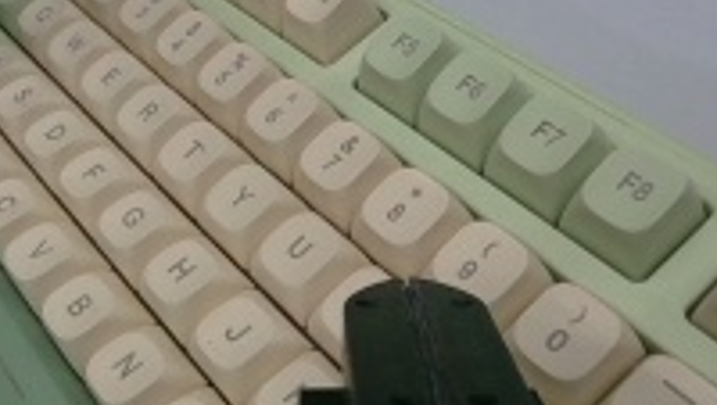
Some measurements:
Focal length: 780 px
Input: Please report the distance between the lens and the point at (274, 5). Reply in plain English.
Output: The camera sees the point at (274, 5) at a depth of 19.0 centimeters.
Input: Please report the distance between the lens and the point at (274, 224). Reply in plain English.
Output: The camera sees the point at (274, 224) at a depth of 15.3 centimeters.
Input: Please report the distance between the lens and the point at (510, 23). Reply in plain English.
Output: The camera sees the point at (510, 23) at a depth of 22.2 centimeters.
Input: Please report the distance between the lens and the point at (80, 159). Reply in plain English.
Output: The camera sees the point at (80, 159) at a depth of 17.5 centimeters.
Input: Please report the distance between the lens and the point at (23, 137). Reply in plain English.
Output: The camera sees the point at (23, 137) at a depth of 18.6 centimeters.
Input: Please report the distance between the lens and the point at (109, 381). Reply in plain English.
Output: The camera sees the point at (109, 381) at a depth of 13.7 centimeters.
